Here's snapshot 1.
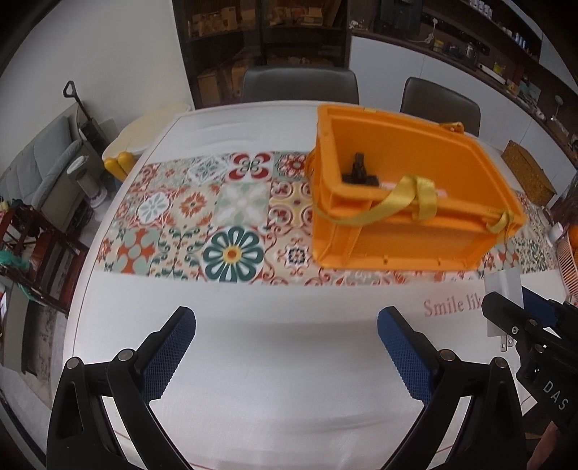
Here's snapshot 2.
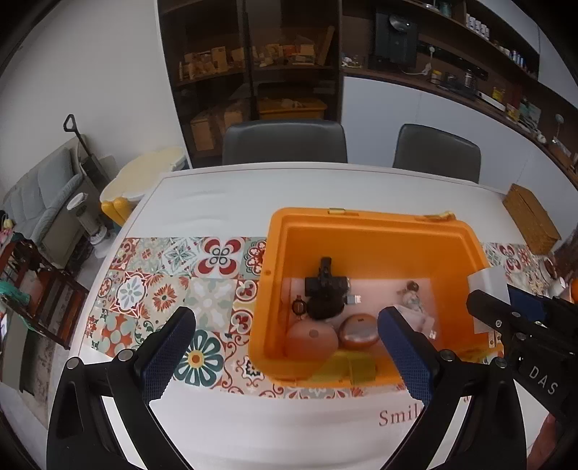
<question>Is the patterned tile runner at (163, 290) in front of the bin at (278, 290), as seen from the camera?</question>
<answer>no</answer>
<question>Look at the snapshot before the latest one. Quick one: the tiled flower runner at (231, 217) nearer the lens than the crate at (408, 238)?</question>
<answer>no</answer>
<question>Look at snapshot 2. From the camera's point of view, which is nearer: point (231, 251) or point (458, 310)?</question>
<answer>Point (458, 310) sits closer.</answer>
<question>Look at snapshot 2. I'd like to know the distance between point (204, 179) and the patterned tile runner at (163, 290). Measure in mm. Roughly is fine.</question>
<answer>About 363 mm, straight-line.</answer>
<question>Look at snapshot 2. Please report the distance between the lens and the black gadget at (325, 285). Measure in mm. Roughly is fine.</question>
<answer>The black gadget at (325, 285) sits about 317 mm away.</answer>
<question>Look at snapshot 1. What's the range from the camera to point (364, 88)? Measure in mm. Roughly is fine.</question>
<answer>Depth: 865 mm.</answer>
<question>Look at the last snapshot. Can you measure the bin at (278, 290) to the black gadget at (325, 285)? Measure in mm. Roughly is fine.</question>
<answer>Close to 118 mm.</answer>
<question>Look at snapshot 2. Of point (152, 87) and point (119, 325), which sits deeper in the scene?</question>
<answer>Point (152, 87) is the farther one.</answer>
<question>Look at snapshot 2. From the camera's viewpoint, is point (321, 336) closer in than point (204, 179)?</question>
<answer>yes</answer>
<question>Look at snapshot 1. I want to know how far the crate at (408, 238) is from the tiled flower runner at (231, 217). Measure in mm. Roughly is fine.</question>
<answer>Close to 263 mm.</answer>
